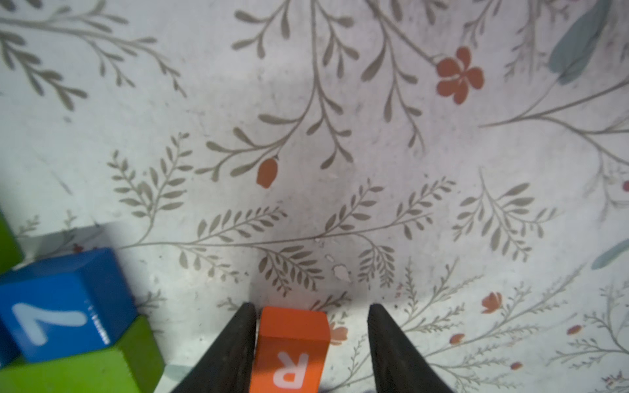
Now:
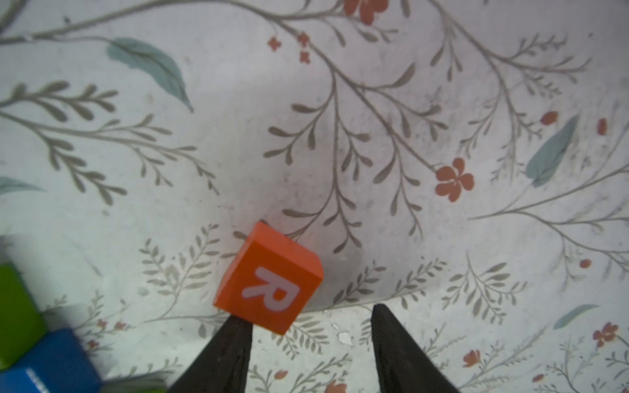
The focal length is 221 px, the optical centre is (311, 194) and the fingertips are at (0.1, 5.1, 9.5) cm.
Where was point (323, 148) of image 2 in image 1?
[299, 37]
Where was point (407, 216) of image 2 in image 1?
[404, 123]
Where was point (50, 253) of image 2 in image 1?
[16, 167]
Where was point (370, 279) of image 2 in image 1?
[366, 202]
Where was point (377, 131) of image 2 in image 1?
[362, 13]
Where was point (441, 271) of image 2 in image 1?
[450, 192]
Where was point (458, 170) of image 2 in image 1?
[463, 63]
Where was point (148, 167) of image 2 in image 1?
[107, 65]
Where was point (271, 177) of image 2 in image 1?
[242, 75]
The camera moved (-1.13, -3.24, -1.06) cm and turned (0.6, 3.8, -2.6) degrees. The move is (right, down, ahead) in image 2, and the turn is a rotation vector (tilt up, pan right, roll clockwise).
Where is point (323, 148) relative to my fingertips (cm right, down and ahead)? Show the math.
In image 1: (299, 37)
Lens distortion: small
With the camera's turn undone = (299, 37) rotated by (-0.6, -3.8, 2.6) degrees = (291, 39)
Parallax in y = 39 - 148 = -109 px
Pixels from centre = 39 - 194 = -155 px
Depth = (focal length * move down - pixels from centre * move ahead) / parallax = (221 * (-3.24) - (-155) * (-1.06)) / (-109) = (-716.04 - 164.3) / (-109) = -880.34 / (-109) = 8.1 cm
Right of the camera ≈ 0.4 cm
Down from the camera ≈ -1.5 cm
From the fingertips = (right, down, depth) - fingertips = (0.4, -1.5, 8.1) - (0.1, 5.1, 9.5) = (0.3, -6.6, -1.4) cm
Would the fingertips close on that exact spot? no
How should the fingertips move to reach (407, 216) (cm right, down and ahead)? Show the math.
In image 1: (404, 123)
Lens distortion: small
With the camera's turn undone = (404, 123) rotated by (-0.6, -3.8, 2.6) degrees = (390, 131)
Parallax in y = 131 - 216 = -85 px
Pixels from centre = 131 - 194 = -63 px
Depth = (focal length * move down - pixels from centre * move ahead) / parallax = (221 * (-3.24) - (-63) * (-1.06)) / (-85) = (-716.04 - 66.78) / (-85) = -782.82 / (-85) = 9.2 cm
Right of the camera = (x - centre x) * depth / focal length = (407 - 311) * 9.2 / 221 = 4.0 cm
Down from the camera = (y - centre y) * depth / focal length = (216 - 194) * 9.2 / 221 = 0.9 cm
From the fingertips = (right, down, depth) - fingertips = (4.0, 0.9, 9.2) - (0.1, 5.1, 9.5) = (3.9, -4.2, -0.3) cm
Would the fingertips close on that exact spot? no
